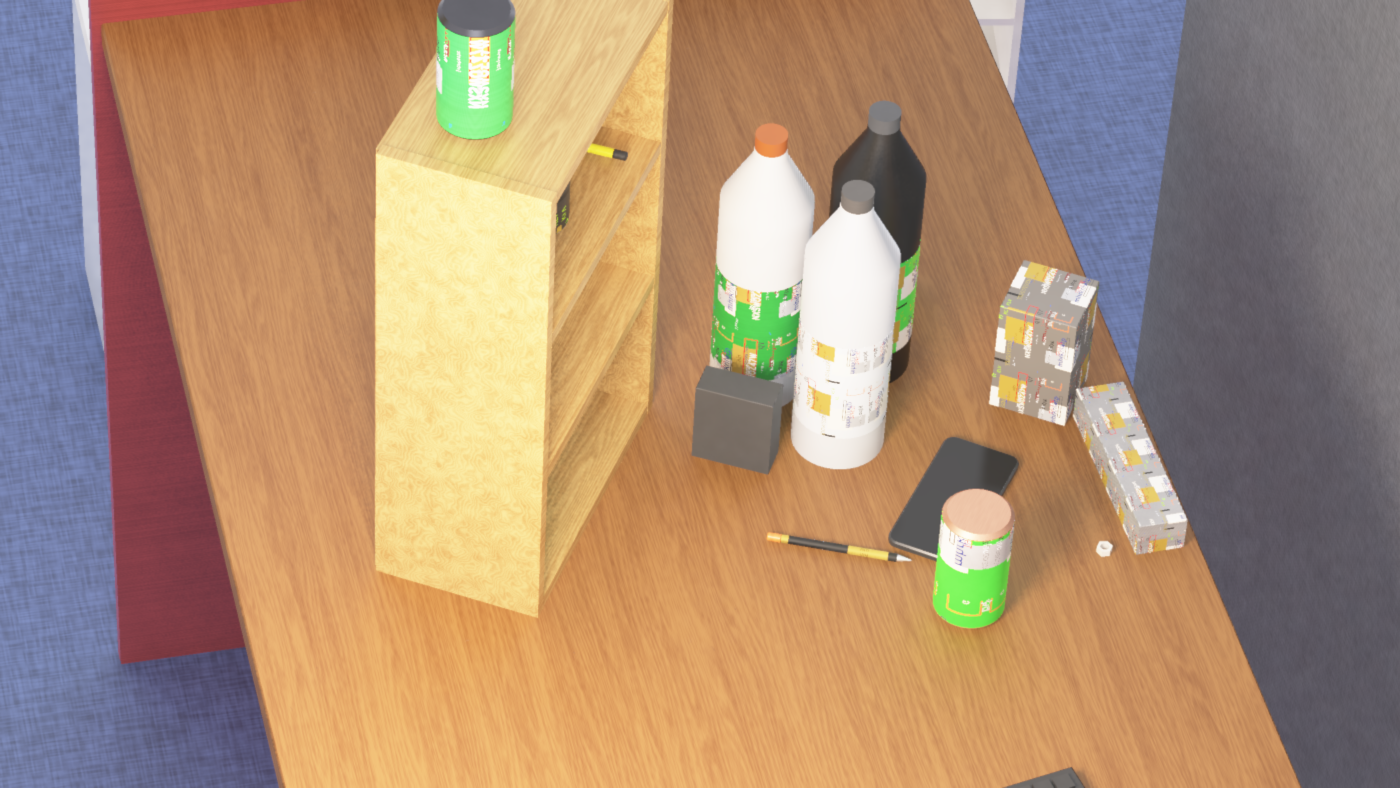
How wide must the gripper open to fit around the box near (1130, 468)?
0.06 meters

Is the bottle near (761, 263)'s width under 0.1 meters?
yep

distance from the bottle near (761, 263) to the box near (1130, 468)?
0.40 meters

Distance between the pen near (835, 547) and the phone near (944, 482) please
0.14 meters

